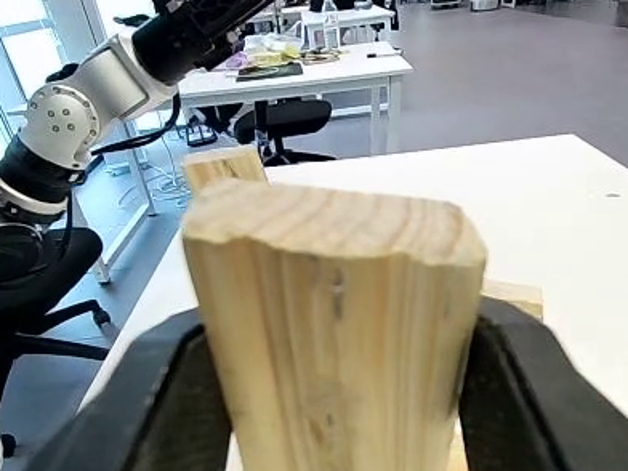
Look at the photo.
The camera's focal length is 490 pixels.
### Estimate depth: the surface at (521, 266). A rough figure will do. Don't use digits.
forty-nine centimetres

### What's the distance from my viewpoint to the surface at (63, 103)? A rough figure will do. Don't use digits.
forty centimetres

### what depth is the surface at (205, 36) at
A rough figure will do. Don't use digits.
thirty-seven centimetres

### Note to self: check how much farther the surface at (56, 93) is from the camera than the surface at (483, 257). A rough figure will do. Don't use digits.
thirty-three centimetres

### Say the depth of the surface at (311, 289). A rough figure will do. Don't use digits.
seven centimetres

### How far is the surface at (535, 324) from where the picture was taken? A rough figure will do. Don't use digits.
seven centimetres

### What is the direct line distance between the surface at (63, 103) and the surface at (311, 289)? A rough figure will do. Don't use digits.
forty centimetres

